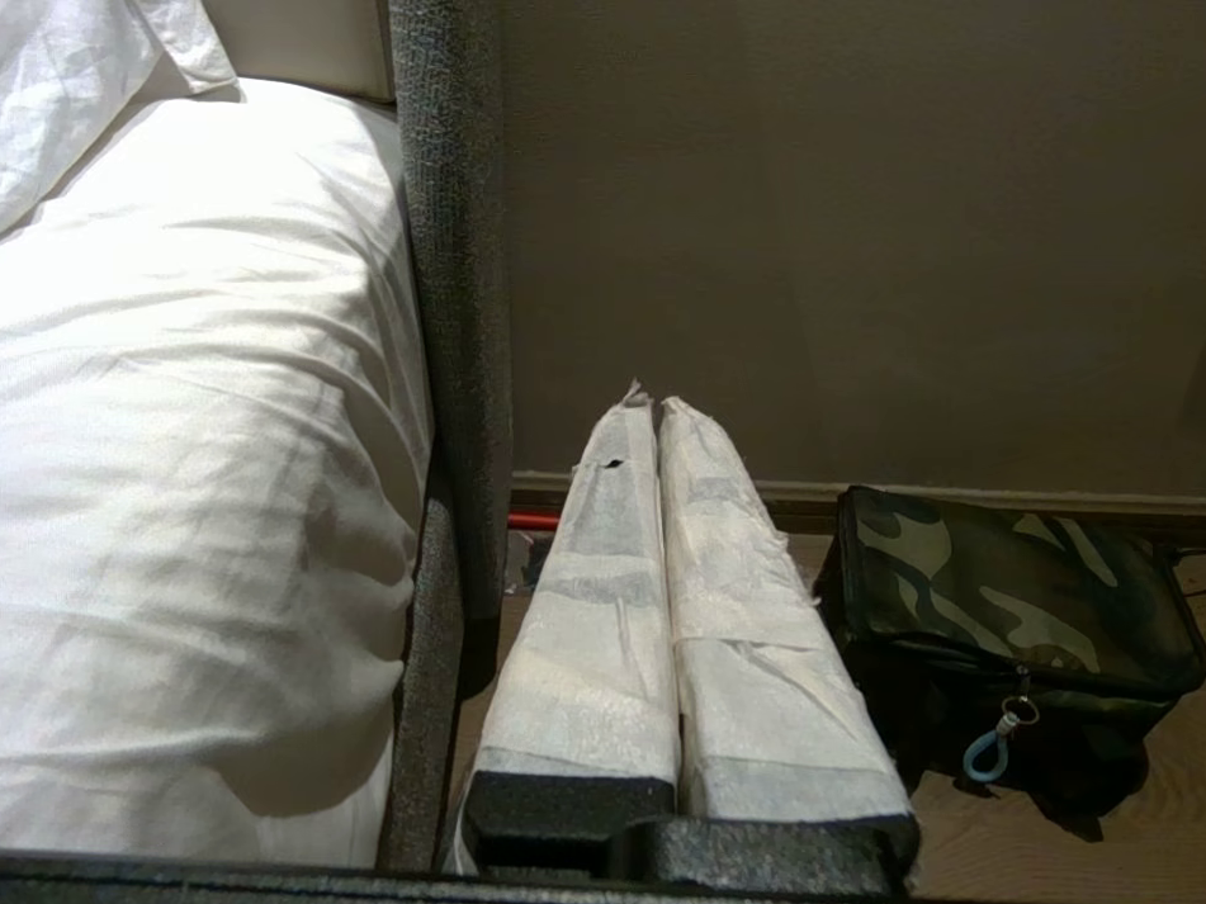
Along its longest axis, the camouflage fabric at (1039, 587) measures 31.4cm.
